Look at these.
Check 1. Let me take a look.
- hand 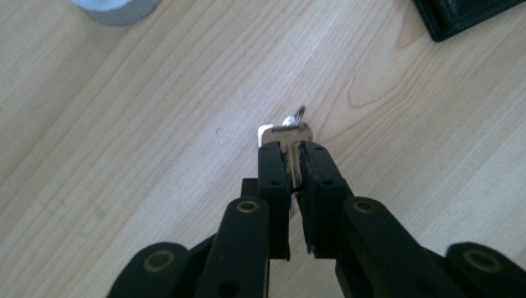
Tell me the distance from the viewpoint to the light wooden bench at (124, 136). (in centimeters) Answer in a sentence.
The camera sees the light wooden bench at (124, 136) at a depth of 15.8 centimetres.
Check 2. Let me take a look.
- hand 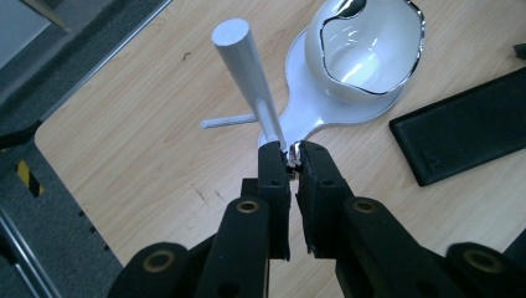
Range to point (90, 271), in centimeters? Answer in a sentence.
Relative to the camera, point (90, 271) sits at a depth of 99.1 centimetres.
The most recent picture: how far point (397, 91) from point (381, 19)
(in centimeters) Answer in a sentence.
The straight-line distance between point (397, 91) and point (381, 19) is 9.4 centimetres.
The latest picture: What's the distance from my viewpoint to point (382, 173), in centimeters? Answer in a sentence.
Along the camera's viewing axis, point (382, 173) is 35.1 centimetres out.
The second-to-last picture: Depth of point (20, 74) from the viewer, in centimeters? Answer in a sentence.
The distance between the camera and point (20, 74) comes out to 16.4 centimetres.
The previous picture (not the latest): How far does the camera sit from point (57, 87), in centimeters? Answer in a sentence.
From the lens, point (57, 87) is about 16.2 centimetres away.
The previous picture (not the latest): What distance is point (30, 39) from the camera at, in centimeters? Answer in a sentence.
Along the camera's viewing axis, point (30, 39) is 16.5 centimetres out.
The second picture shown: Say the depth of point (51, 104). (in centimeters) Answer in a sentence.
The z-distance from the camera to point (51, 104) is 113.2 centimetres.
